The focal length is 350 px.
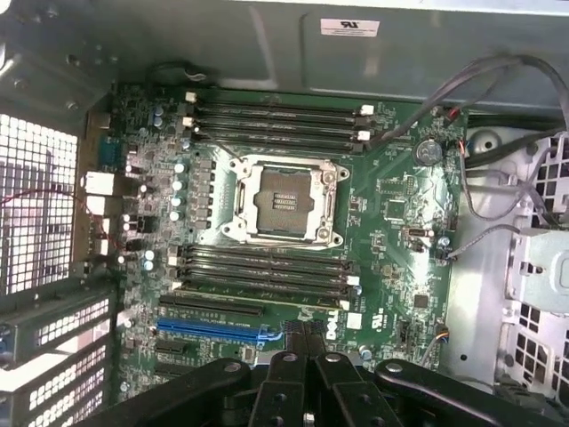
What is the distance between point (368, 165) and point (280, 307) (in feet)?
0.465

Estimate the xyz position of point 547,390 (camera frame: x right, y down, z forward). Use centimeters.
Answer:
(19.9, 13.1, 26.2)

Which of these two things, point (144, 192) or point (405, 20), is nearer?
point (405, 20)

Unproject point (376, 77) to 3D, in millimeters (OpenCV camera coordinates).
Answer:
(67, -101, 252)

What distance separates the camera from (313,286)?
296 mm

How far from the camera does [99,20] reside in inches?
8.09

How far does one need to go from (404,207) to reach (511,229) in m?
0.094

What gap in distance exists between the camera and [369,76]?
251mm

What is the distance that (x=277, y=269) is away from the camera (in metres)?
0.297

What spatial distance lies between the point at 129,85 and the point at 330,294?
0.254 m

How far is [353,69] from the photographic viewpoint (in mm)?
241

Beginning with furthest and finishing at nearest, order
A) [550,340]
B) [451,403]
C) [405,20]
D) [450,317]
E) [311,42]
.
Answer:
[450,317]
[550,340]
[311,42]
[405,20]
[451,403]

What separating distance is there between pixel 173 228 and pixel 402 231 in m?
0.197

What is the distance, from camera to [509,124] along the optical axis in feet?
0.979

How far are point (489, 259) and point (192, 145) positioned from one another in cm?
27.4

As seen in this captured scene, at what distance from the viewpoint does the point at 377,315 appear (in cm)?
29.6

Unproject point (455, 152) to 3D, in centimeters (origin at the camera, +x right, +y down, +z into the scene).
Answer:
(14.2, -5.4, 28.8)

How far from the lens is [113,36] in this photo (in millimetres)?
225

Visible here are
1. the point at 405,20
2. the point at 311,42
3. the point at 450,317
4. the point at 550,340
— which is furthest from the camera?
the point at 450,317

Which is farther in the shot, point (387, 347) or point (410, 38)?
point (387, 347)

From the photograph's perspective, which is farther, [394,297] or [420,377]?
[394,297]

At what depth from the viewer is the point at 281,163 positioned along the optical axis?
29.6 centimetres

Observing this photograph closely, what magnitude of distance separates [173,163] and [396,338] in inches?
9.60
